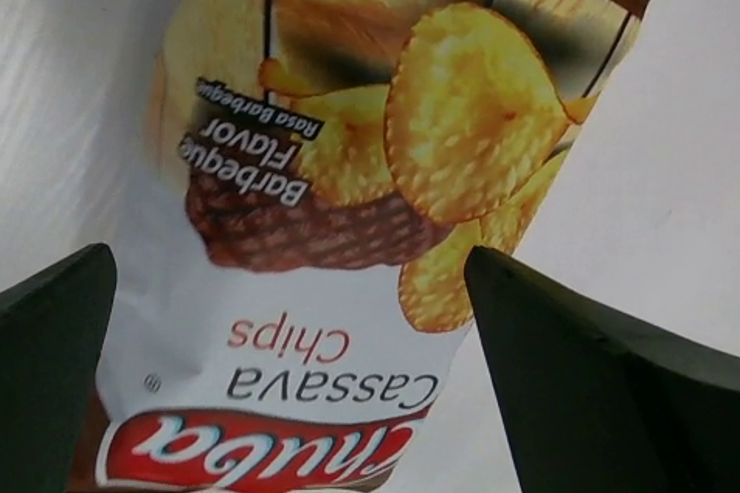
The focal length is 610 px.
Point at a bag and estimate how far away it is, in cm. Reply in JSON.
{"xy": [401, 30], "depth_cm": 15.5}
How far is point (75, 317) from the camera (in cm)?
11.9
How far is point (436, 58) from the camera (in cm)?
16.0
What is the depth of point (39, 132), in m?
0.216
